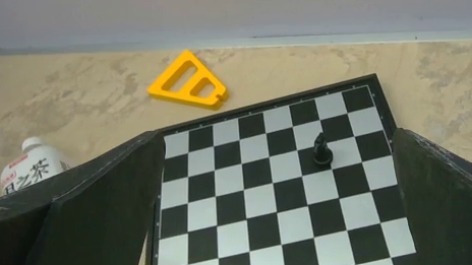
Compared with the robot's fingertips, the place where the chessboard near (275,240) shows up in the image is lower.
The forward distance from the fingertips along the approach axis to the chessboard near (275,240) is 7 centimetres.
